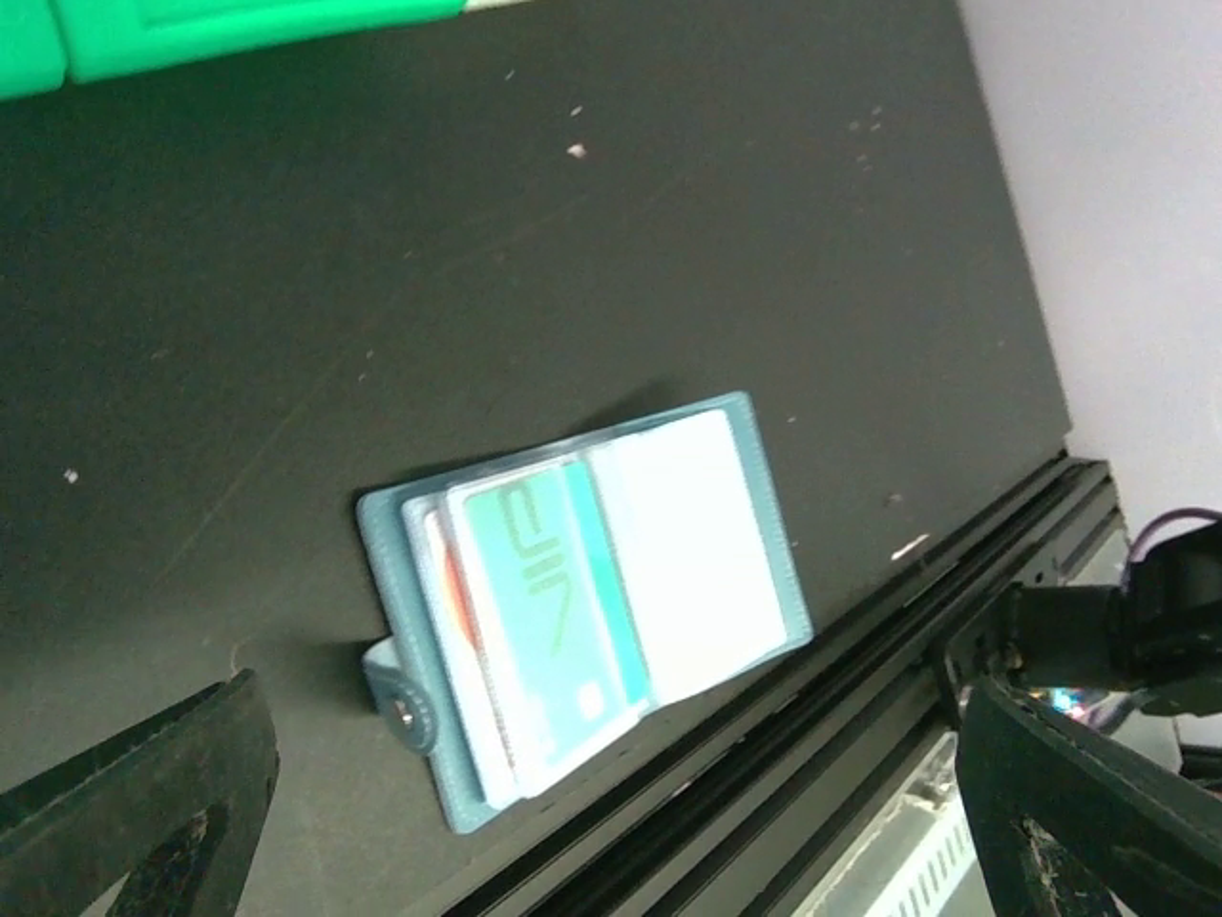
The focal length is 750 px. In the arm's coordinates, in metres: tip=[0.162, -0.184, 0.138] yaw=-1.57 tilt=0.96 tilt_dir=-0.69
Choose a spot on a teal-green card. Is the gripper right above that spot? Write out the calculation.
Teal-green card: at (554, 602)
Where the gripper would land: (272, 682)
Gap right in the image ≈ 0.079 m
Gap up in the image ≈ 0.023 m
Image right, in the arm's axes = (cos(yaw), sin(yaw)) = (cos(-1.57), sin(-1.57)) = (0.001, -1.000)
Image up, in the arm's axes = (-sin(yaw), cos(yaw)) = (1.000, 0.001)
Move = gap right × image right + gap up × image up = 0.079 × (0.001, -1.000) + 0.023 × (1.000, 0.001) = (0.023, -0.079) m
Target = tip + move = (0.162, -0.184) + (0.023, -0.079) = (0.185, -0.263) m
Distance to move = √(0.023² + (-0.079)²) = 0.082 m
Lined up (within 0.02 m)? 0.082 ≥ 0.02, so no
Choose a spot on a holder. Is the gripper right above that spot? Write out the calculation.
Holder: at (692, 545)
Where the gripper would land: (272, 682)
Gap right in the image ≈ 0.140 m
Gap up in the image ≈ 0.047 m
Image right, in the arm's axes = (cos(yaw), sin(yaw)) = (cos(-1.57), sin(-1.57)) = (0.001, -1.000)
Image up, in the arm's axes = (-sin(yaw), cos(yaw)) = (1.000, 0.001)
Move = gap right × image right + gap up × image up = 0.140 × (0.001, -1.000) + 0.047 × (1.000, 0.001) = (0.047, -0.140) m
Target = tip + move = (0.162, -0.184) + (0.047, -0.140) = (0.209, -0.324) m
Distance to move = √(0.047² + (-0.140)²) = 0.148 m
Lined up (within 0.02 m)? 0.148 ≥ 0.02, so no
